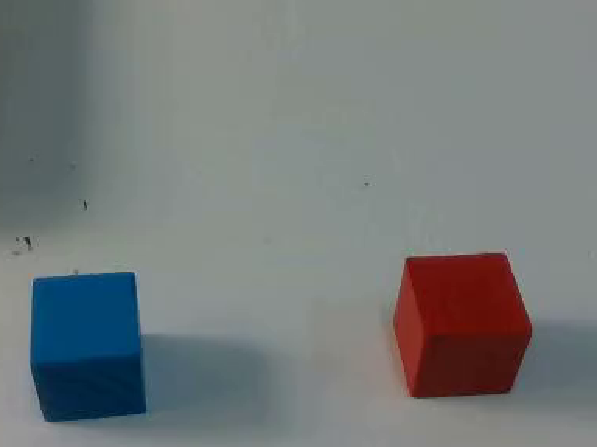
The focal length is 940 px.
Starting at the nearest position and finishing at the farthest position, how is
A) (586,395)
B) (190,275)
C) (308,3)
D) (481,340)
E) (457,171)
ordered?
1. (481,340)
2. (586,395)
3. (190,275)
4. (457,171)
5. (308,3)

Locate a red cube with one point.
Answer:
(462,323)

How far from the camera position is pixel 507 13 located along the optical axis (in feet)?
2.294

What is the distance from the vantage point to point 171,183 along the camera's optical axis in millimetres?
563

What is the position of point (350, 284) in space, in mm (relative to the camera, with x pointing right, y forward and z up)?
(28, 513, -33)

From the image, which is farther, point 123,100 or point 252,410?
point 123,100

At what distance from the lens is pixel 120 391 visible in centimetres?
43.1

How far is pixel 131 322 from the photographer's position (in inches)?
16.60

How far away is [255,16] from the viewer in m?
0.689

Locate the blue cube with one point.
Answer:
[87,345]

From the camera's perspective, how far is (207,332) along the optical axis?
0.484 metres

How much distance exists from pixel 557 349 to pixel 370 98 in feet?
0.714

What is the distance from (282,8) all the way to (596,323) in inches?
12.94

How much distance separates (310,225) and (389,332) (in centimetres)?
8.6

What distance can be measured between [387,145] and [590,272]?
14.4 cm

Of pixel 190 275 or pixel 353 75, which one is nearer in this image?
pixel 190 275

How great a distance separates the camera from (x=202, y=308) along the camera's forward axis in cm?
49.6

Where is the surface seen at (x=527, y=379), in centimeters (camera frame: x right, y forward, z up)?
(11.2, 47.3, -7.7)

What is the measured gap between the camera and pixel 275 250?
0.528 metres
